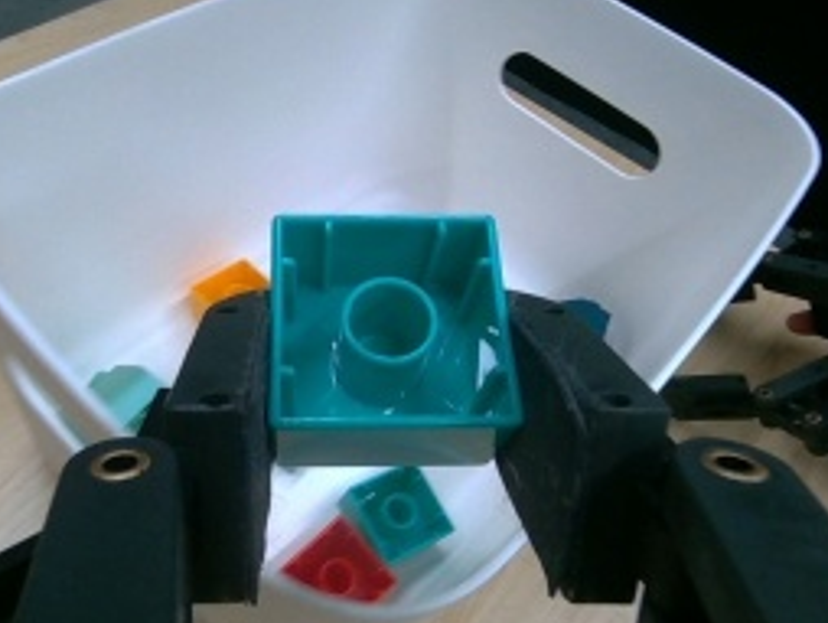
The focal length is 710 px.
How wide is the teal square plastic building brick seen at 392,507, for grasping purposes?
=> 0.031 meters
